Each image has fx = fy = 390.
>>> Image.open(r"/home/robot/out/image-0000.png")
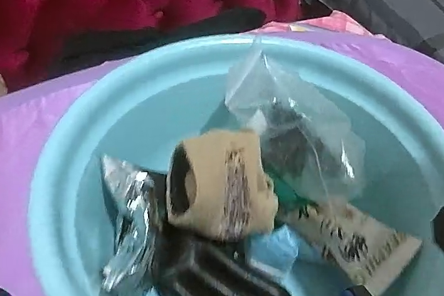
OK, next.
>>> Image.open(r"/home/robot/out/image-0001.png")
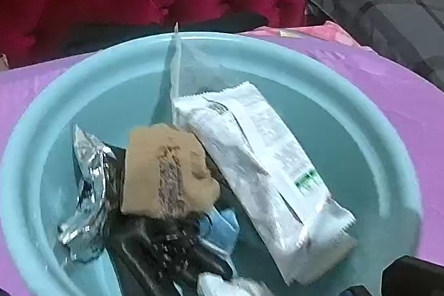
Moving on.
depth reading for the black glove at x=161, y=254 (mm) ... 262
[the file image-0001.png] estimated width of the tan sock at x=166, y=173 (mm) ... 58
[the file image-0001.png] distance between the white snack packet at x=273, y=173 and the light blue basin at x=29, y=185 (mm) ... 153
